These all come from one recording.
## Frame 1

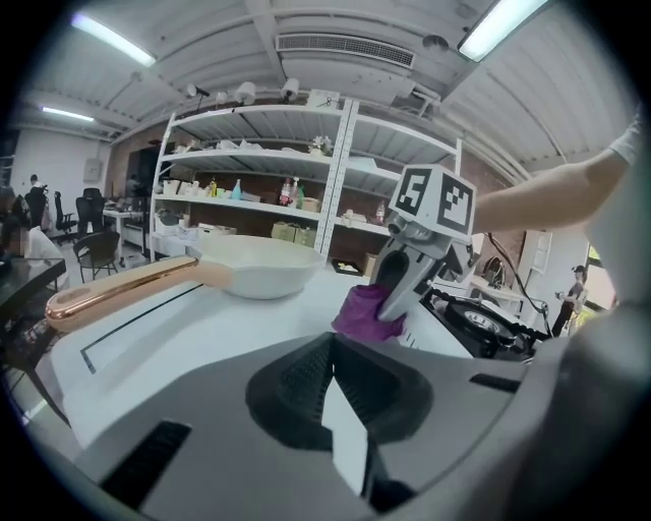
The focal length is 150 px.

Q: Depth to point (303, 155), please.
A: 100.1 cm
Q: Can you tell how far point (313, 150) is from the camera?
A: 104.5 cm
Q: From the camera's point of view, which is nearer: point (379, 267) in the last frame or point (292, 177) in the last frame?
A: point (379, 267) in the last frame
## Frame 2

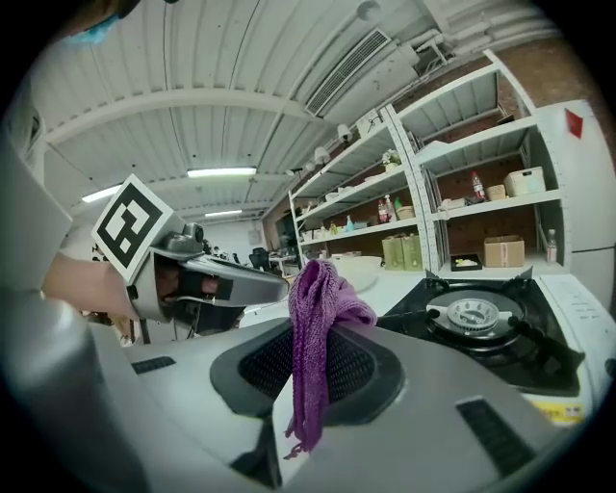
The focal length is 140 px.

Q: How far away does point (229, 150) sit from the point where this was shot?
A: 217.7 cm
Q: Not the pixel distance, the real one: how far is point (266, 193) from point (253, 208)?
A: 81.2 cm
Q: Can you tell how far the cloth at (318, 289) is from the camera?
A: 9.5 cm
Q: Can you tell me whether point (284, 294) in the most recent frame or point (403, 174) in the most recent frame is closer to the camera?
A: point (284, 294) in the most recent frame
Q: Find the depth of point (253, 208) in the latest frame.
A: 501.9 cm
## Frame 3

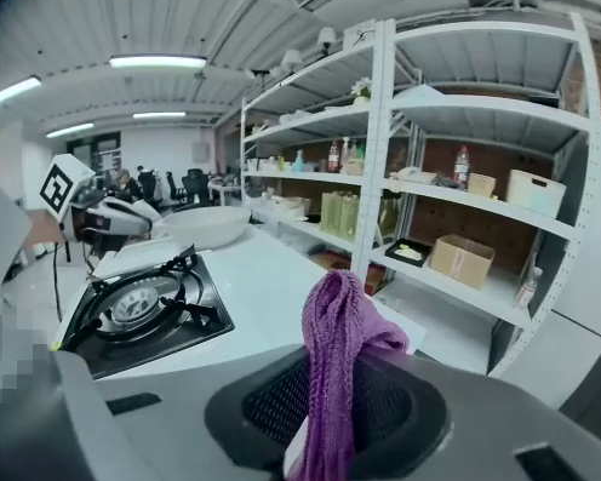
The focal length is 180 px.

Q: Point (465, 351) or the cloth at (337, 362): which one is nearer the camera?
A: the cloth at (337, 362)
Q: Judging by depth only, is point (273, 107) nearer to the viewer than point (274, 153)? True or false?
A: true
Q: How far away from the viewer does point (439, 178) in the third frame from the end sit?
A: 11.6 cm
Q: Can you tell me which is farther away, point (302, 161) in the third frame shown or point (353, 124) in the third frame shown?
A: point (302, 161) in the third frame shown
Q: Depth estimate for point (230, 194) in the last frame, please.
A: 402.3 cm
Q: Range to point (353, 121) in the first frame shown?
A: 93.9 cm
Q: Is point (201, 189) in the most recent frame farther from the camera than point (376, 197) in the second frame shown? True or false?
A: true
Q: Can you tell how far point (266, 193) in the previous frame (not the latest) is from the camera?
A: 460.8 cm
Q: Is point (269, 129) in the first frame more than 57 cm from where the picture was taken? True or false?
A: true
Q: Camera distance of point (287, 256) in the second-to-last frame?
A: 366.7 cm
